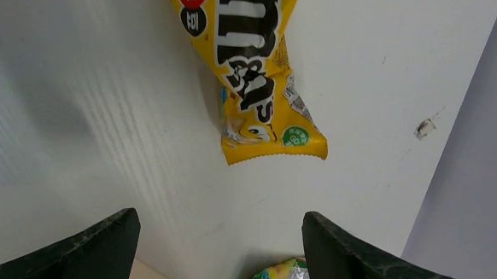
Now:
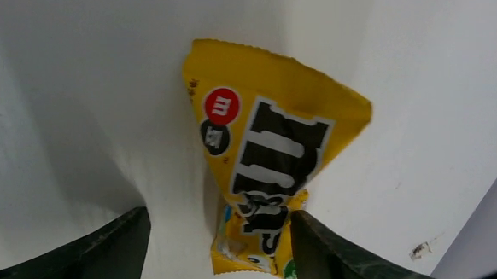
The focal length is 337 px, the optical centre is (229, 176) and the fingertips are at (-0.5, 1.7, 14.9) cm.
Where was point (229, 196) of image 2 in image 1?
[217, 69]
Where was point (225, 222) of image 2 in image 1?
[223, 104]
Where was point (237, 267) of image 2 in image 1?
[249, 154]
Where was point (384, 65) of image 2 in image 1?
out of view
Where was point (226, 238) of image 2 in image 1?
[227, 117]
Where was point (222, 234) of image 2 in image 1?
[223, 115]
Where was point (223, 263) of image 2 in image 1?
[234, 153]
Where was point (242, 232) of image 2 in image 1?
[240, 110]
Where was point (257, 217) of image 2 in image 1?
[249, 94]
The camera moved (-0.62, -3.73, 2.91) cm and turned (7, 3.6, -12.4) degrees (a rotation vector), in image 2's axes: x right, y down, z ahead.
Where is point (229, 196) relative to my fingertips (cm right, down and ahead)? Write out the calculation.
Same point in image 1: (217, 69)
Lens distortion: small
With the camera's turn undone = (217, 69) rotated by (-7, -3.6, 12.4) degrees = (215, 110)
Parallax in y = 110 − 196 = -86 px
Pixels from centre = 110 − 176 = -66 px
Depth = (focal length × move down − pixels from centre × move ahead) / parallax = (337 × (-3.73) − (-66) × 2.91) / (-86) = (-1257.01 − (-192.06)) / (-86) = -1064.95 / (-86) = 12.4 cm
Right of the camera = (x − centre x) × depth / focal length = (229 − 229) × 12.4 / 337 = 0.0 cm
Down from the camera = (y − centre y) × depth / focal length = (196 − 176) × 12.4 / 337 = 0.7 cm
Offset = (right, down, depth) − fingertips = (0.0, 0.7, 12.4) − (-0.5, 1.7, 14.9) = (0.5, -1.0, -2.5) cm
Between the fingers? no
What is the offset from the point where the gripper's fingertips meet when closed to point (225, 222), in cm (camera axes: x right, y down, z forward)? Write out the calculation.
Same point in image 1: (223, 104)
Lens distortion: small
With the camera's turn undone = (223, 104) rotated by (-7, -3.6, 12.4) degrees = (213, 144)
Parallax in y = 144 − 222 = -78 px
Pixels from centre = 144 − 176 = -32 px
Depth = (focal length × move down − pixels from centre × move ahead) / parallax = (337 × (-3.73) − (-32) × 2.91) / (-78) = (-1257.01 − (-93.12)) / (-78) = -1163.89 / (-78) = 14.9 cm
Right of the camera = (x − centre x) × depth / focal length = (225 − 229) × 14.9 / 337 = -0.2 cm
Down from the camera = (y − centre y) × depth / focal length = (222 − 176) × 14.9 / 337 = 2.0 cm
Offset = (right, down, depth) − fingertips = (-0.2, 2.0, 14.9) − (-0.5, 1.7, 14.9) = (0.3, 0.3, 0.0) cm
Between the fingers? yes
